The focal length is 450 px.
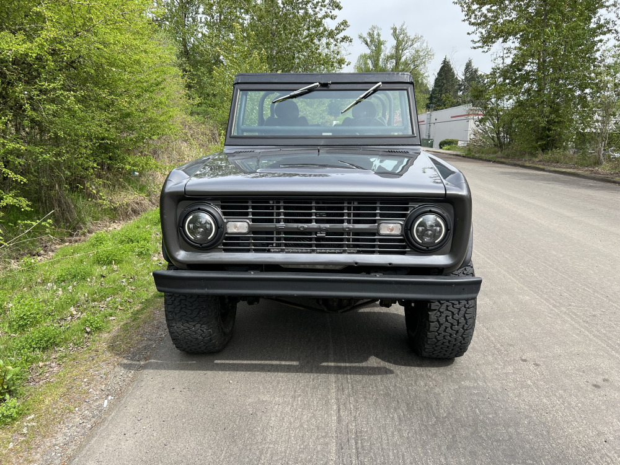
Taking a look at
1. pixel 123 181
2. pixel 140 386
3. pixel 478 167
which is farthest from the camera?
pixel 478 167

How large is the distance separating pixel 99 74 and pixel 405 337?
19.7ft

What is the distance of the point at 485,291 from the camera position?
4441 millimetres

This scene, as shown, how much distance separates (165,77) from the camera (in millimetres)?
10688

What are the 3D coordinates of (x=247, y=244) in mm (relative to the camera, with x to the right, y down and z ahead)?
(-368, 71, 2641)

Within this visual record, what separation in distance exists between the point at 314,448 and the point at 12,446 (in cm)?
152

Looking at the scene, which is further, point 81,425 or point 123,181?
point 123,181

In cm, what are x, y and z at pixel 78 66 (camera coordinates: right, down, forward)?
(-333, -238, 643)

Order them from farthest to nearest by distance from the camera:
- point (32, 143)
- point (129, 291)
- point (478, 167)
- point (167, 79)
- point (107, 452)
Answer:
point (478, 167) > point (167, 79) > point (32, 143) > point (129, 291) > point (107, 452)

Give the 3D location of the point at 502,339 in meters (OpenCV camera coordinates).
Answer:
(1.48, 0.82, 3.44)

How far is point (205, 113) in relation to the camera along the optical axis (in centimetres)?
1806

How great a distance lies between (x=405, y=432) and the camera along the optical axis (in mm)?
2346

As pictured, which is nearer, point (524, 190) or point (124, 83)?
point (124, 83)

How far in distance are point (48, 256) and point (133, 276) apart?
1.93 m

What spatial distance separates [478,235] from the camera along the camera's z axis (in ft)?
22.0

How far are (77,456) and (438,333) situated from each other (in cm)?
212

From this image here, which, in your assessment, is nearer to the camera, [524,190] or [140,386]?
[140,386]

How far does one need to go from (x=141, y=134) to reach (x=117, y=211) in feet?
4.76

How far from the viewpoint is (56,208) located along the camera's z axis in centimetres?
696

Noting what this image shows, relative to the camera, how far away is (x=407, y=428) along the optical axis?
7.82 ft

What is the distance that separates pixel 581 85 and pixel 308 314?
1971 centimetres

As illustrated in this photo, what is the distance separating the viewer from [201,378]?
2.89 meters

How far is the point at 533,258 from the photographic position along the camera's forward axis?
18.0 feet
